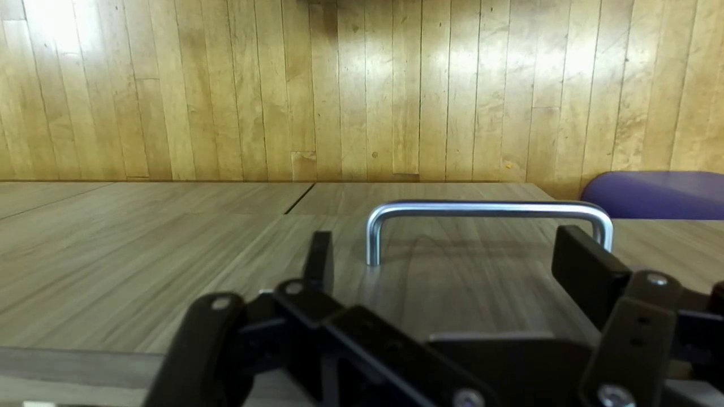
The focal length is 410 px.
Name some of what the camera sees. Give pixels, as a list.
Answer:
- handle [490,210]

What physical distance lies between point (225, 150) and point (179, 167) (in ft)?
0.377

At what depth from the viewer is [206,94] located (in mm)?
866

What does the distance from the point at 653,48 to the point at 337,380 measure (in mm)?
931

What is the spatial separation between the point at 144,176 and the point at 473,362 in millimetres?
983

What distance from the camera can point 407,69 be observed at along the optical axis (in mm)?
823

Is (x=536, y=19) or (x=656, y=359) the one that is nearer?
(x=656, y=359)

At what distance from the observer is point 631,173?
81.5cm

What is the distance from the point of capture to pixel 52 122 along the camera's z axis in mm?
909

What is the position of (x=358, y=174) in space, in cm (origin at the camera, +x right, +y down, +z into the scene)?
(-1.3, -6.1, 88.6)

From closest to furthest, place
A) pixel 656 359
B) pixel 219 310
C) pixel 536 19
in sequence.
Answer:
pixel 656 359 < pixel 219 310 < pixel 536 19

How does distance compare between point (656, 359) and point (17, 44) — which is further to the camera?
point (17, 44)

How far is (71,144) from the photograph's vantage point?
918mm

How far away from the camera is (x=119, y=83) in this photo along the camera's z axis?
87.6 cm

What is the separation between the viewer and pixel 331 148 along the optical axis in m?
0.876

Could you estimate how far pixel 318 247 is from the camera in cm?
14.1

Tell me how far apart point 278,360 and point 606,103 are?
0.884m

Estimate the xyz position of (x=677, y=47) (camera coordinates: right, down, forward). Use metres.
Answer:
(0.583, -0.292, 0.774)
